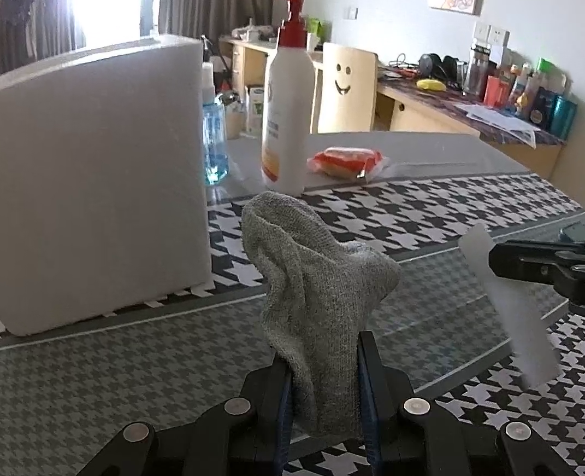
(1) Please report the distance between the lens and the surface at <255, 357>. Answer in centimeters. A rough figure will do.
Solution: 19 cm
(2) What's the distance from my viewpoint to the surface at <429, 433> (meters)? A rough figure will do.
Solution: 0.06 m
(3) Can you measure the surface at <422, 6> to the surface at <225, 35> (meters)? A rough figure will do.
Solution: 2.42 m
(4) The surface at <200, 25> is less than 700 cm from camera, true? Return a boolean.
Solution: true
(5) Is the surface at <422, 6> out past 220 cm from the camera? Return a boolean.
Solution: false
